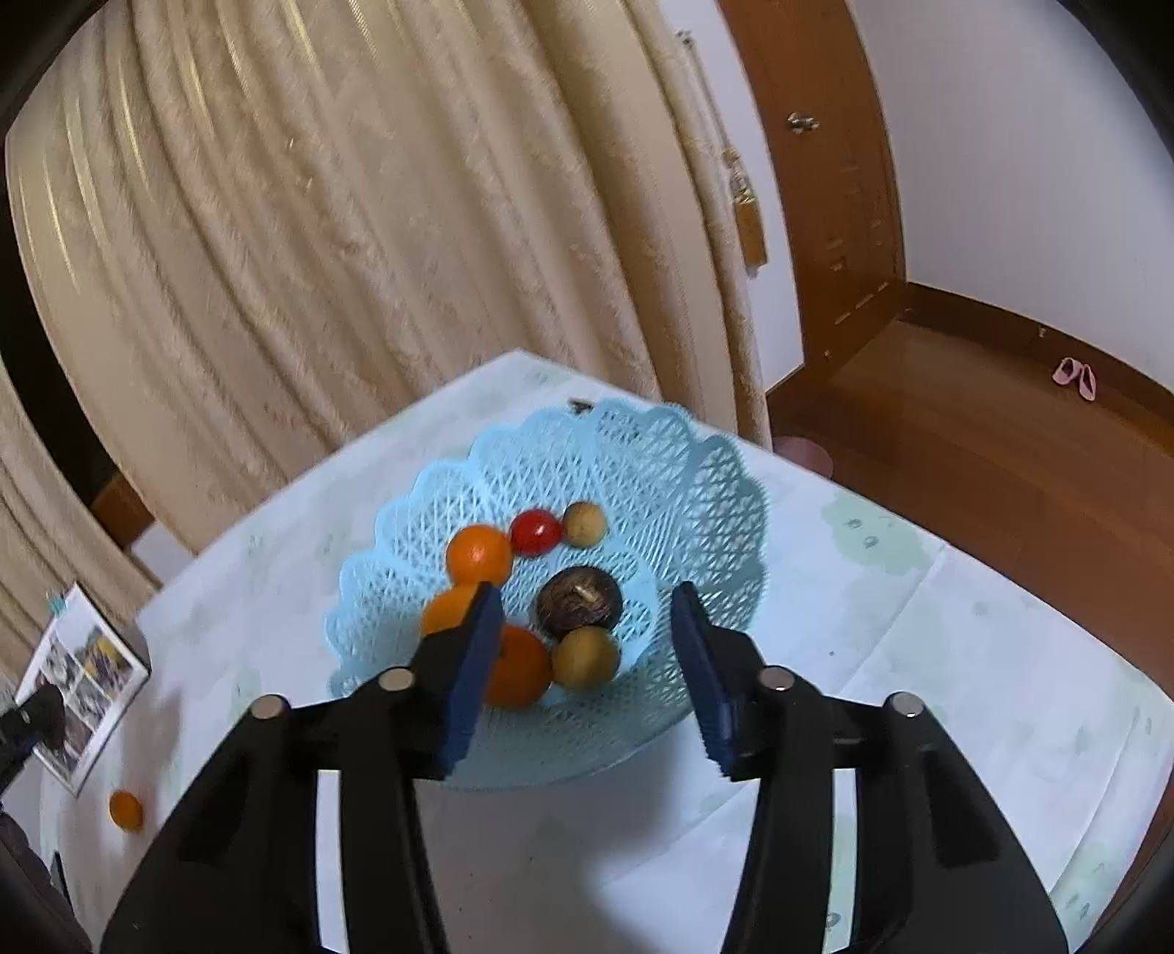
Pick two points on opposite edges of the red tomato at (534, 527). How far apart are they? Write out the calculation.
True size ≈ 2.7 cm
Edges: (531, 509), (541, 556)
Size in the image = √((541 − 531)² + (556 − 509)²) = 48 px
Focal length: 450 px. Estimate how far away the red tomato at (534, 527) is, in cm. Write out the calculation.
Depth = focal length × true size / size in the image = 450 × 2.7 / 48 = 25.3 cm
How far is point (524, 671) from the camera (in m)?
0.173
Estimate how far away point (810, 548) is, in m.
0.202
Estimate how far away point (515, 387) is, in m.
0.451
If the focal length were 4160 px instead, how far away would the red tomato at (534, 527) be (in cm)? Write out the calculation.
Depth = focal length × true size / size in the image = 4160 × 2.7 / 48 = 234.0 cm
